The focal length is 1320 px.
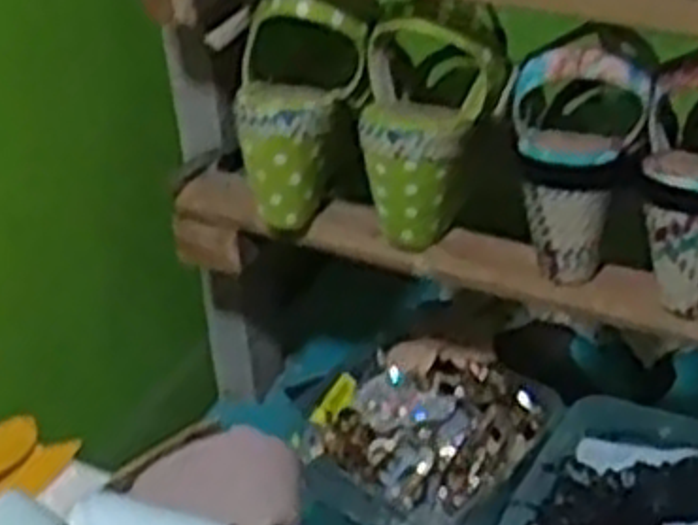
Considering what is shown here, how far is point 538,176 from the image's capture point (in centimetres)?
71.6

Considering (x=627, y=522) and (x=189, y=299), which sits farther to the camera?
(x=189, y=299)

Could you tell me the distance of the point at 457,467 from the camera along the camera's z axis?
36.10 inches

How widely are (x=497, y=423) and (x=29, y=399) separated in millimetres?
323

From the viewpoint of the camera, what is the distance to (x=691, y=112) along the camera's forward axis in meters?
0.792

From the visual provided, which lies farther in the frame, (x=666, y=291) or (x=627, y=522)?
(x=627, y=522)

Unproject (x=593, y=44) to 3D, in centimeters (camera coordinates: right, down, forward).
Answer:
(13.3, -11.8, 71.9)

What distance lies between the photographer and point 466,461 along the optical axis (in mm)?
918

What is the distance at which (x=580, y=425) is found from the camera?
0.960 m

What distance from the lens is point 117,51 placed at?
0.878 meters

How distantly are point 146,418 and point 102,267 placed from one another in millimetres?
130

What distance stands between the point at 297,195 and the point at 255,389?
0.298 meters

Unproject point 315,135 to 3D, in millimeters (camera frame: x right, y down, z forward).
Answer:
(-19, -74, 772)

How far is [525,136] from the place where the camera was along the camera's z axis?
73.3 centimetres

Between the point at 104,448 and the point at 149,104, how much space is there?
0.833 ft

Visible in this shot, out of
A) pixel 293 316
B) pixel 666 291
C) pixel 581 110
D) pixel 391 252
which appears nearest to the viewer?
pixel 666 291

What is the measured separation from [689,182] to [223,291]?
0.476 meters

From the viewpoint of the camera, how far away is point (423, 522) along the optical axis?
907 millimetres

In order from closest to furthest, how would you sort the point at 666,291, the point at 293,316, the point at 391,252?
1. the point at 666,291
2. the point at 391,252
3. the point at 293,316

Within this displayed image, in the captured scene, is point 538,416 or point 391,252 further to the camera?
point 538,416

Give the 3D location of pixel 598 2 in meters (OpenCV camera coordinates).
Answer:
(0.125, -0.129, 0.660)

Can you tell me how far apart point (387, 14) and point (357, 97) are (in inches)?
3.25

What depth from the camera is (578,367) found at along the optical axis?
1.075 meters
